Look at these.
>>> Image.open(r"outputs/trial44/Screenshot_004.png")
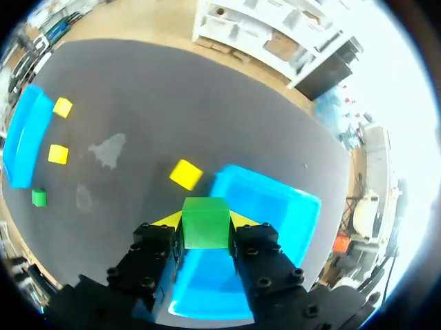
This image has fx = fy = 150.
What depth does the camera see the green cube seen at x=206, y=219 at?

94 millimeters, roughly.

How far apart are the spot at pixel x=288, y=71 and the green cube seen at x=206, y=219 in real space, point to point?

Approximately 1501 millimeters.

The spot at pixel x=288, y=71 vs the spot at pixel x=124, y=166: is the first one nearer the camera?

no

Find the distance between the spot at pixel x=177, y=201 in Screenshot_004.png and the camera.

Maybe 202 millimeters.

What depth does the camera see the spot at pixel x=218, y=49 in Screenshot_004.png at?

About 1099 millimeters.

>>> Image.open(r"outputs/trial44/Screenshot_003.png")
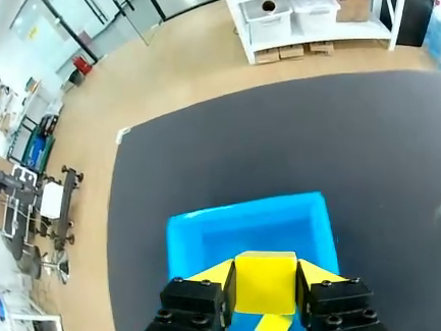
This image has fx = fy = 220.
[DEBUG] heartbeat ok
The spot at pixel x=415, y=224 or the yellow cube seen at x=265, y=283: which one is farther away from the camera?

The spot at pixel x=415, y=224, by depth.

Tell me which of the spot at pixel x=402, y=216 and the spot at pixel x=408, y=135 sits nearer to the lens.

Looks like the spot at pixel x=402, y=216.

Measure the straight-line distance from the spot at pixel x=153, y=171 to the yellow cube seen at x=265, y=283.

307 millimeters or so.

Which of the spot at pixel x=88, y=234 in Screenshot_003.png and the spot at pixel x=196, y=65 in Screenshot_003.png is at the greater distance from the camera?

It's the spot at pixel x=196, y=65 in Screenshot_003.png.

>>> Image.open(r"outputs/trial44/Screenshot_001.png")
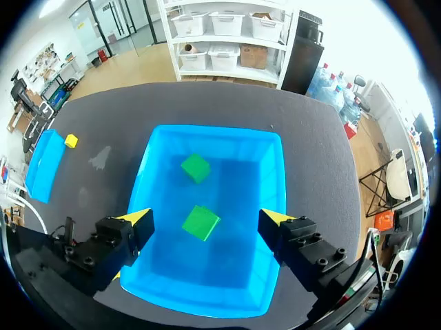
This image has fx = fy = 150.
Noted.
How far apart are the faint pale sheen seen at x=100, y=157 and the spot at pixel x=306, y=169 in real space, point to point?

The distance is about 428 millimeters.

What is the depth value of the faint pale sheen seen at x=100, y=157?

It's roughly 263 millimeters from the lens.

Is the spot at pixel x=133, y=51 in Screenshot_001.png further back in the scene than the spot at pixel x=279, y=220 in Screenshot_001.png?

yes

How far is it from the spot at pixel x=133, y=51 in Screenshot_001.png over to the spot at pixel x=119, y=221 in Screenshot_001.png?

It's about 3885 millimeters.

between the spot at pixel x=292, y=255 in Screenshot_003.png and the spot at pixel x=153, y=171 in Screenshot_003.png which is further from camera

The more distant is the spot at pixel x=153, y=171 in Screenshot_003.png.

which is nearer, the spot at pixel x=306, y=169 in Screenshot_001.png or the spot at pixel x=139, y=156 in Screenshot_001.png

The spot at pixel x=306, y=169 in Screenshot_001.png is in front.

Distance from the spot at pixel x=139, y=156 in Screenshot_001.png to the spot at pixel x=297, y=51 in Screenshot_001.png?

Around 1464 millimeters, point to point.

